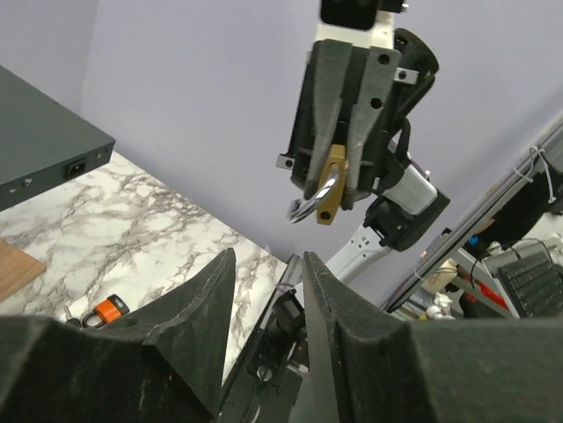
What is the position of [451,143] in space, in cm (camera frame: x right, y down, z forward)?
(37.0, -15.9, 75.4)

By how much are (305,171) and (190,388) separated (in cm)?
18.2

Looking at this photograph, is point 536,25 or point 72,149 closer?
point 72,149

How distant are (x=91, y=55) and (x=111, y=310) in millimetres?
695

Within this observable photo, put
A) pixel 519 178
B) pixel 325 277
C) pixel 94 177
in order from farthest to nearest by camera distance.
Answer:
pixel 94 177 → pixel 519 178 → pixel 325 277

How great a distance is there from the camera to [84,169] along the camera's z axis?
0.465 m

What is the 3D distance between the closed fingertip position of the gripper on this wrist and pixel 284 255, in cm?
87.6

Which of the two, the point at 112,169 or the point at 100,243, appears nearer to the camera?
the point at 100,243

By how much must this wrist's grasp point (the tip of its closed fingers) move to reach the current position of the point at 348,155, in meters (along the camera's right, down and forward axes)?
(0.043, -0.053, 0.047)

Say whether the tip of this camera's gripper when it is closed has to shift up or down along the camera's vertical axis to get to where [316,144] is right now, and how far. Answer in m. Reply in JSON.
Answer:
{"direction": "up", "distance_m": 0.060}

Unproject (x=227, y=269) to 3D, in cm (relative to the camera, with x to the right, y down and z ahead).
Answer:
(-2.1, 2.0, 12.7)

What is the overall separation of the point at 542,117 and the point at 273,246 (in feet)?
2.309

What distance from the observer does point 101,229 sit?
75.7 centimetres

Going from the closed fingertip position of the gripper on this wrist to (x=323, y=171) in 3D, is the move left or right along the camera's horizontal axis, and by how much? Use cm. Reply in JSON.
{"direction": "right", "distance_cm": 2.6}

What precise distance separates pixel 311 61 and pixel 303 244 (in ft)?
2.520

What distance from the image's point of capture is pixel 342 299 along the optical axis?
9.2 centimetres

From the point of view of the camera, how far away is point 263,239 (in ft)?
3.325

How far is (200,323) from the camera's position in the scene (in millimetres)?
90

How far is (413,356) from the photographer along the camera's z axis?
0.033m

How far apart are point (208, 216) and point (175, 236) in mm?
140

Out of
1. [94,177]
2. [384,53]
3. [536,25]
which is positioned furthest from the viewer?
[94,177]

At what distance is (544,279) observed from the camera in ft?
2.409

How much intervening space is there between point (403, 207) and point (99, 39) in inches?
34.07

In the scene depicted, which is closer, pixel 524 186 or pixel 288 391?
pixel 288 391

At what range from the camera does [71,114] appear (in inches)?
19.17

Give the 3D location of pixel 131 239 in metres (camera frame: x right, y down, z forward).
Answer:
(-0.345, 0.053, 0.778)

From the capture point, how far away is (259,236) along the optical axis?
101.5 cm
